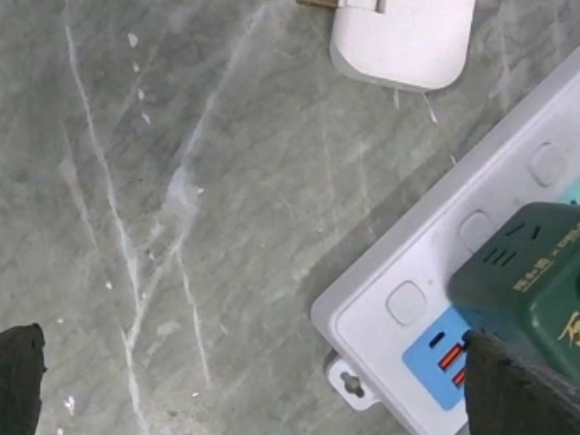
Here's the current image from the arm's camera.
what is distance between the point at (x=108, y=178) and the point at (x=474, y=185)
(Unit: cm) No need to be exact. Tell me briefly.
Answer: Roughly 15 cm.
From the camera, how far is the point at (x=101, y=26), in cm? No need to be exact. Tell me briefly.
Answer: Roughly 28 cm from the viewpoint.
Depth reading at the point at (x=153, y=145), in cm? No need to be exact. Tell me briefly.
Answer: The camera is 29 cm from the point at (x=153, y=145).
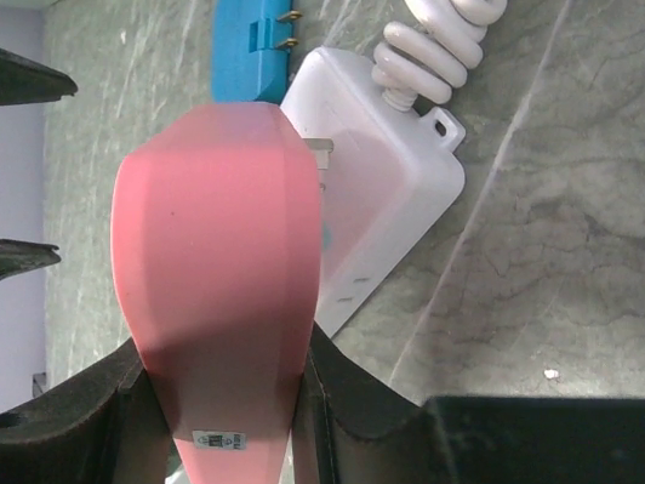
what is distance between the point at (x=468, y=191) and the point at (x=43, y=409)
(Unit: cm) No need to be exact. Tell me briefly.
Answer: Roughly 16 cm.
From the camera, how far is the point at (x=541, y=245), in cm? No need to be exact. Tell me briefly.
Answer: Roughly 18 cm from the viewpoint.
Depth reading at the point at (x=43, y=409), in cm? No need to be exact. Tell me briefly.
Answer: The camera is 8 cm from the point at (x=43, y=409).
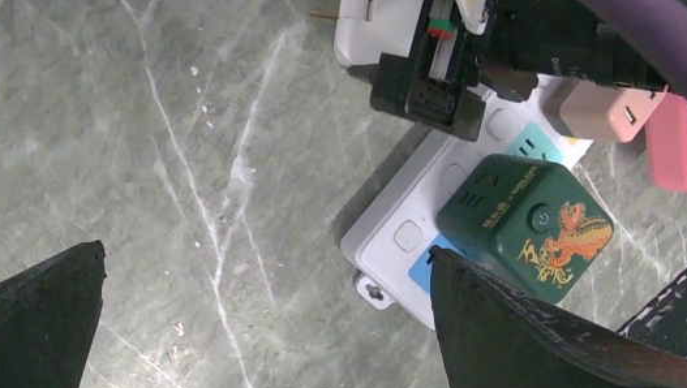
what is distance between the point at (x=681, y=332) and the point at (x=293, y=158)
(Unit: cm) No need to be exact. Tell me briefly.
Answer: Roughly 34 cm.
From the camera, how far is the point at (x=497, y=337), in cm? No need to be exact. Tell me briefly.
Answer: Roughly 10 cm from the viewpoint.
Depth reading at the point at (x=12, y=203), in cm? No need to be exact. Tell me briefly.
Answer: The camera is 27 cm from the point at (x=12, y=203).
